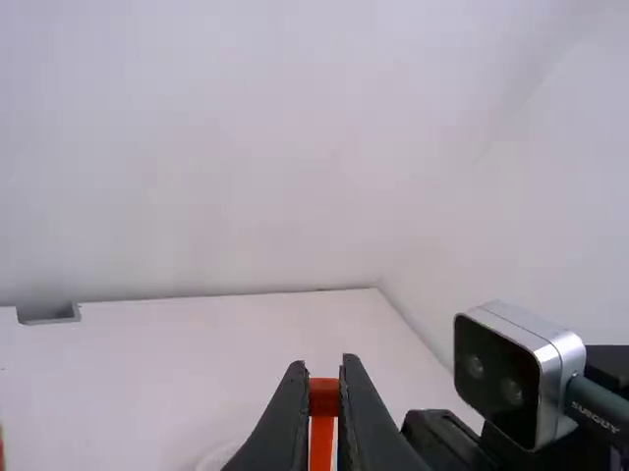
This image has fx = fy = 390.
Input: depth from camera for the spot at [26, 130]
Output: 14.3 in
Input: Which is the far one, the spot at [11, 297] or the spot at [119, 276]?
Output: the spot at [119, 276]
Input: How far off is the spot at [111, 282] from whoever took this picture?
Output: 21.5 in
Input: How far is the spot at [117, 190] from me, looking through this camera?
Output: 18.1 in
